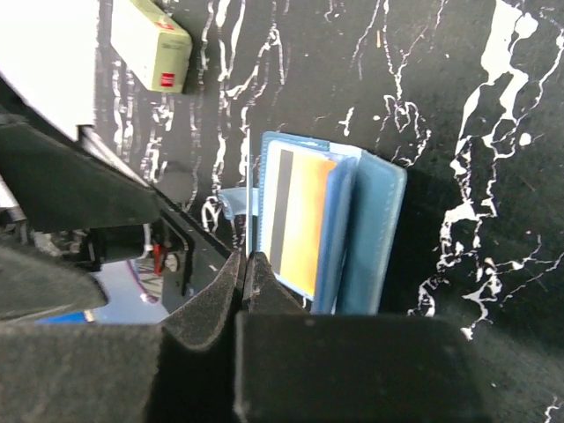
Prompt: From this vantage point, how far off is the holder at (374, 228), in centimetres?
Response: approx. 20 cm

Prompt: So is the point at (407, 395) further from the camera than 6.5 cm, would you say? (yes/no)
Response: no

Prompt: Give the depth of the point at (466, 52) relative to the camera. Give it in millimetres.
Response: approx. 169 mm

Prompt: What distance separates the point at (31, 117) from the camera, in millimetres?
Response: approx. 170 mm

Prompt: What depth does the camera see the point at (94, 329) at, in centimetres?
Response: approx. 3 cm

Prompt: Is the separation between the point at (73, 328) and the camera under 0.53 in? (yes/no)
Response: no

